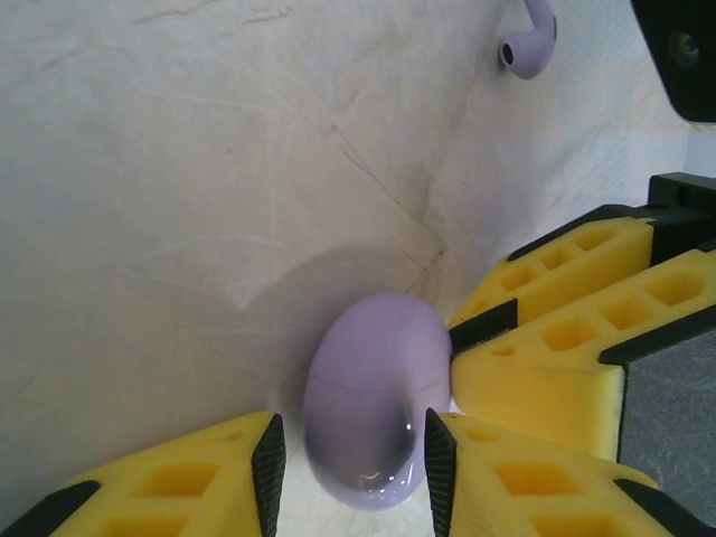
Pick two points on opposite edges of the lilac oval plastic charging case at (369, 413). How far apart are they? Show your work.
True span: about 4.8 cm
Edges: (340, 501), (410, 297)
Span in pixels = sqrt((410 - 340)^2 + (501 - 297)^2) = 216 px
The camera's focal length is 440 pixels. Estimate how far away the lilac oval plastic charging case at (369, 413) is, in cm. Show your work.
Depth = focal length * true span / span in pixels = 440 * 4.8 / 216 = 9.8 cm
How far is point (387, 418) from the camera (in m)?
0.091
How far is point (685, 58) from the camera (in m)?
0.115
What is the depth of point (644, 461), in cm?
8.9
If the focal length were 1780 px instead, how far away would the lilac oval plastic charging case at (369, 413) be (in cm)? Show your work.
Depth = focal length * true span / span in pixels = 1780 * 4.8 / 216 = 39.6 cm
